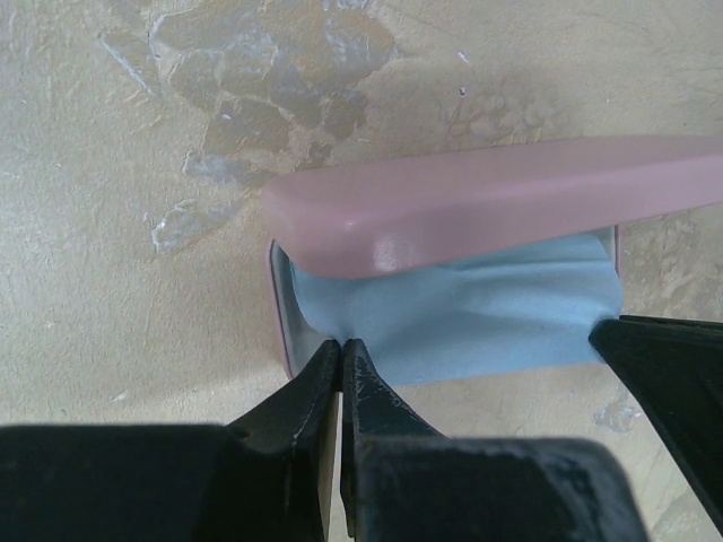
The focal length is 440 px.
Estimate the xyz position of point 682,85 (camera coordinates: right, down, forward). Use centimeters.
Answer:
(16.4, -9.8, 22.5)

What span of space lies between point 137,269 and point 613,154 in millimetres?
159

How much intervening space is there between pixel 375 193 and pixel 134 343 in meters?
0.10

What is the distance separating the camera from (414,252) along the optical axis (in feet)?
0.30

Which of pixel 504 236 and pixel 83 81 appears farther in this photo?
pixel 83 81

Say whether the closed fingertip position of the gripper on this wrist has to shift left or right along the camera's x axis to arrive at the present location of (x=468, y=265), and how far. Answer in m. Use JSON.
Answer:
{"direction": "right", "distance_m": 0.048}

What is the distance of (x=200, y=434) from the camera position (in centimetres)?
3.3

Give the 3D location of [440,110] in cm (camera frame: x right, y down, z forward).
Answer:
(3.0, -6.7, 17.8)

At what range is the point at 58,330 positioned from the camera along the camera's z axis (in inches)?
5.60

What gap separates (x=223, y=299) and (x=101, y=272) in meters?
0.04

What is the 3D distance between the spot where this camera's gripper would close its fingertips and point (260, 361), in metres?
0.04

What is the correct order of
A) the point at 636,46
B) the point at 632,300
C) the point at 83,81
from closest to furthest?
the point at 83,81, the point at 636,46, the point at 632,300

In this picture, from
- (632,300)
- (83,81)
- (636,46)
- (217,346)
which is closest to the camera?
(83,81)

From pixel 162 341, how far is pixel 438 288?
0.10 metres

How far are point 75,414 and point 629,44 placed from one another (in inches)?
11.11

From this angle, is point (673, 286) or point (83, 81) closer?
point (83, 81)

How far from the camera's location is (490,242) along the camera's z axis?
98 millimetres

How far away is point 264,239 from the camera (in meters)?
0.16

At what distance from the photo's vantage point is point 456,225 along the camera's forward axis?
94mm

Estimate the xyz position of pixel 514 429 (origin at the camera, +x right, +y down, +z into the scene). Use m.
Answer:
(0.075, 0.079, 0.222)

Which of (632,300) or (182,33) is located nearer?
(182,33)

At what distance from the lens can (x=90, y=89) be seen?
0.14 meters

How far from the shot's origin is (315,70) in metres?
0.16

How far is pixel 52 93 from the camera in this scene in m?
0.13

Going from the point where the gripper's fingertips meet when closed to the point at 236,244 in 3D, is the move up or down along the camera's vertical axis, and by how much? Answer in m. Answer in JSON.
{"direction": "up", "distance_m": 0.036}

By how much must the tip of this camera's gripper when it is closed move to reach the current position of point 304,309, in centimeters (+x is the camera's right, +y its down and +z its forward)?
(-1.3, -1.3, 0.1)

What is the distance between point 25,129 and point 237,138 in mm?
62
